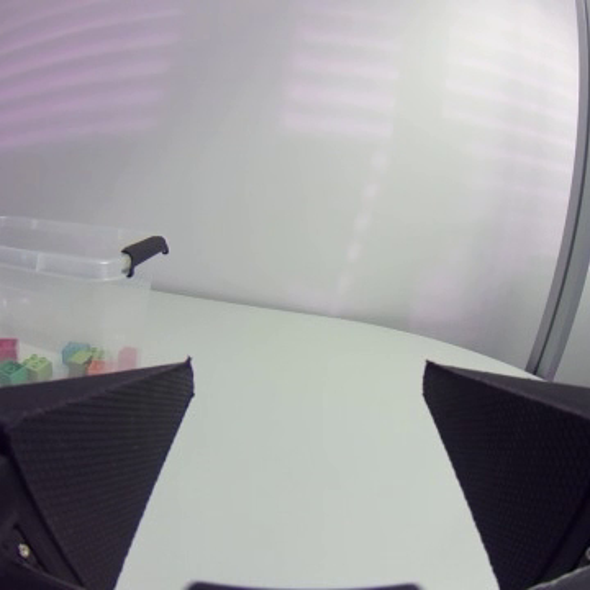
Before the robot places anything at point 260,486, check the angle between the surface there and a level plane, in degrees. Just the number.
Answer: 0
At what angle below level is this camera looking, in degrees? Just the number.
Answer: 16
